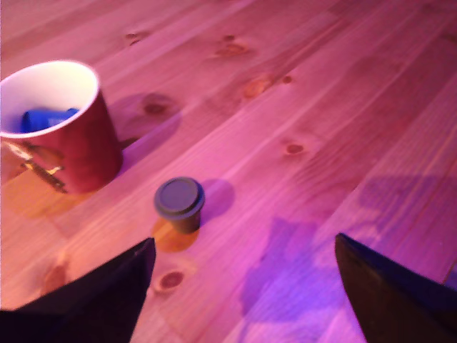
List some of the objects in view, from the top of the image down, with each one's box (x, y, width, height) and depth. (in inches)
- red paper cup: [0, 61, 123, 132], 9.5 in
- blue plastic object: [21, 108, 58, 25], 10.0 in
- small black cup: [154, 177, 51, 57], 8.7 in

